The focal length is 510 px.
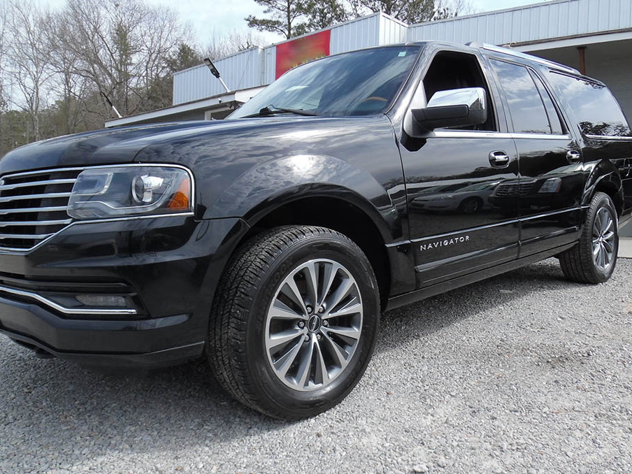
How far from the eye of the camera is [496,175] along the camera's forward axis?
3193 mm

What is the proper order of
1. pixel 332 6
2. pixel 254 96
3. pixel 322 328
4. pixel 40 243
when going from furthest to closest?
pixel 332 6 → pixel 254 96 → pixel 322 328 → pixel 40 243

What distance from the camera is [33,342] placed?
1.97 m

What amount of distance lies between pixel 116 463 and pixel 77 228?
89 centimetres

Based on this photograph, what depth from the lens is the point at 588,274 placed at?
15.3ft

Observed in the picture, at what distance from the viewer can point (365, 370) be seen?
8.64ft

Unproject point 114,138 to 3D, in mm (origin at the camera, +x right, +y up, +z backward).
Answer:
(-821, 402, -2075)

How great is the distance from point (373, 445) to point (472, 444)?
1.31ft

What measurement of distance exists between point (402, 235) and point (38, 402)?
6.34ft

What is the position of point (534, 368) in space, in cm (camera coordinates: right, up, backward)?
(120, -72, -284)

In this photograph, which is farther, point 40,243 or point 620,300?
point 620,300

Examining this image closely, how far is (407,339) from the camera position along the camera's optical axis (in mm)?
3291

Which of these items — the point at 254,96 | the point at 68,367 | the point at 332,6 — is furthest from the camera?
the point at 332,6

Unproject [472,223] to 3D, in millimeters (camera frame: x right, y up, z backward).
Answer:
(926, 81, -3042)

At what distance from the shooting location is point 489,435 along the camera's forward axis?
213 centimetres

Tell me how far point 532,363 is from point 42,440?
8.11ft

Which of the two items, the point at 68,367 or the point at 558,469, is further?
the point at 68,367

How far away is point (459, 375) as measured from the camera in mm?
2741

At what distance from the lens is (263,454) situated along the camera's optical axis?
200cm

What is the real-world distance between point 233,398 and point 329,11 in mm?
29261

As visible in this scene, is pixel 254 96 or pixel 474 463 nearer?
pixel 474 463

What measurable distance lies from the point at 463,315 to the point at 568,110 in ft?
6.45

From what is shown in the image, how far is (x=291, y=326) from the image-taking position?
220 centimetres
